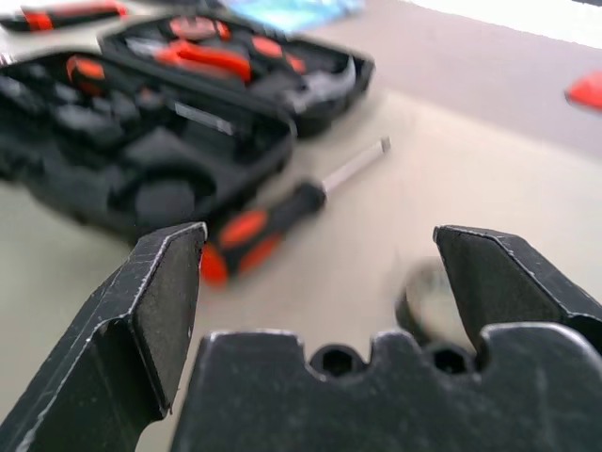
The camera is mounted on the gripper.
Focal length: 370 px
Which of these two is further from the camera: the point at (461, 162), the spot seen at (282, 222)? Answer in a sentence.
Between the point at (461, 162) and the spot seen at (282, 222), the one lying at greater depth is the point at (461, 162).
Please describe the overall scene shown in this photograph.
The photograph shows a pale work surface holding an open case of hand tools, with further items lying around it. Dark gripper parts occupy the foreground, and a round object rests on the surface just beyond them. Much of the background is out of focus.
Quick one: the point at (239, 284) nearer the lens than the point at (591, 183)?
yes
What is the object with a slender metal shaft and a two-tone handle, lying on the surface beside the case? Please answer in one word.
Screwdriver
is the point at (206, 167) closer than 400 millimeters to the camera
yes
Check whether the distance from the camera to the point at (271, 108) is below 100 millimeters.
no
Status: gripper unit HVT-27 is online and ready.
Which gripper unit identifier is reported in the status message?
The status message reports gripper unit HVT-27.
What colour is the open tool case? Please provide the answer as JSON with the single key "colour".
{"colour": "black"}
